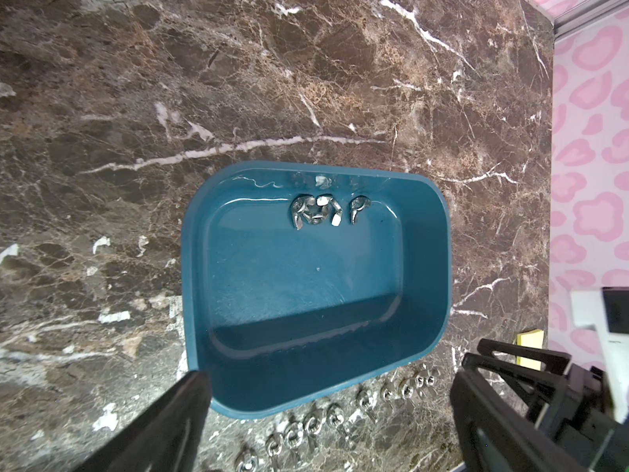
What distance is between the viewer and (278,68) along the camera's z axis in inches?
9.83

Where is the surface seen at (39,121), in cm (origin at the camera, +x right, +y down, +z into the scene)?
(-17.9, -7.0, 18.2)

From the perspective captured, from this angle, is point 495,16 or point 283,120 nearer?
point 283,120

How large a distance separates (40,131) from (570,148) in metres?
0.80

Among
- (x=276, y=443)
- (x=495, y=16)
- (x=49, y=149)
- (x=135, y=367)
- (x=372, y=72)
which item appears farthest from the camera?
(x=495, y=16)

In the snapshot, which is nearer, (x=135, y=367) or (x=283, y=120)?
(x=135, y=367)

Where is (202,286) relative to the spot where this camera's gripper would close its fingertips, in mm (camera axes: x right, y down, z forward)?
(-96, -12, 124)

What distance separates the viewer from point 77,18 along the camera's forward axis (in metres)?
0.19

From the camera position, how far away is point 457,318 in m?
0.37

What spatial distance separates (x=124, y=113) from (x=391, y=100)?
263mm

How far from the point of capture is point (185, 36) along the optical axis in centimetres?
21.7

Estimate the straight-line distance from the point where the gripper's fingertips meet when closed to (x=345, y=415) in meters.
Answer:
0.24

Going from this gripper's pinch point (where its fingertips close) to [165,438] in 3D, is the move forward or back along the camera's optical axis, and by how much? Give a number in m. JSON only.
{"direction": "back", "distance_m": 0.022}

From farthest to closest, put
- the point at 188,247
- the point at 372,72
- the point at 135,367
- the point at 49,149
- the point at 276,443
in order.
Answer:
the point at 372,72 → the point at 276,443 → the point at 135,367 → the point at 49,149 → the point at 188,247

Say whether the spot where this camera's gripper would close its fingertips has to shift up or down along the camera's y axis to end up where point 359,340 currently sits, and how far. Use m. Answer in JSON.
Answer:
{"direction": "down", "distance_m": 0.050}

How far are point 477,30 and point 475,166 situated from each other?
7.44 inches

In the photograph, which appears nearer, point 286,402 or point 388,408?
point 286,402

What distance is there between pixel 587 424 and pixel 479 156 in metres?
0.32

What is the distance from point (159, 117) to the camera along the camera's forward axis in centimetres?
21.1

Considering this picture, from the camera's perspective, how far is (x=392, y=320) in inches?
11.75

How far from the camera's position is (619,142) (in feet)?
1.51

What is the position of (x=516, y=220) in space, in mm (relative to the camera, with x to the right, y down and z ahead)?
(350, -26, 435)

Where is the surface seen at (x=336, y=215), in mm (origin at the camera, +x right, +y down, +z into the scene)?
(23, -19, 270)

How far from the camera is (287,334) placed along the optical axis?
25.4cm

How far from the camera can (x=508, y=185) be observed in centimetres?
42.3

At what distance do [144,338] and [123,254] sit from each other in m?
0.06

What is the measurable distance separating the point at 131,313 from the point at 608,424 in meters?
0.36
